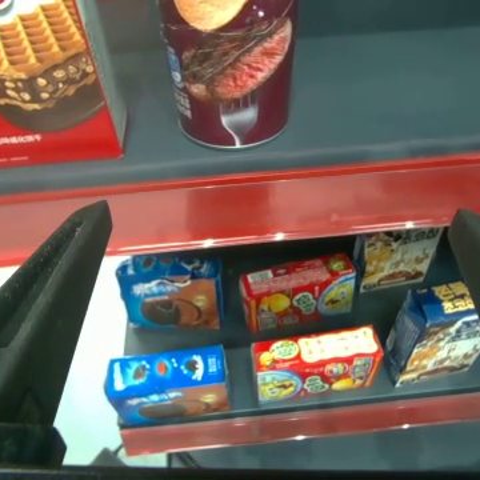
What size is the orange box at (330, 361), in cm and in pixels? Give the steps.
True size ≈ 13.8 cm
Edges: (256, 373), (381, 354)
Apparent size = √((381 - 256)² + (373 - 354)²) = 126 px
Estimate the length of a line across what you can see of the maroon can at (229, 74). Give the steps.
True size ≈ 5.9 cm
Edges: (172, 74), (291, 74)
Apparent size = 291 - 172 = 119 px
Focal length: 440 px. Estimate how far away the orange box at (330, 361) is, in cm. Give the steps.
Depth = focal length × true size / apparent size = 440 × 13.8 / 126 = 48.2 cm
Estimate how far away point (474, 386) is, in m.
0.51
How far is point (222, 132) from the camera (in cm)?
22.8
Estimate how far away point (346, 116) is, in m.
0.25
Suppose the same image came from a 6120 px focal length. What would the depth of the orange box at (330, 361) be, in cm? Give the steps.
Depth = focal length × true size / apparent size = 6120 × 13.8 / 126 = 670.3 cm
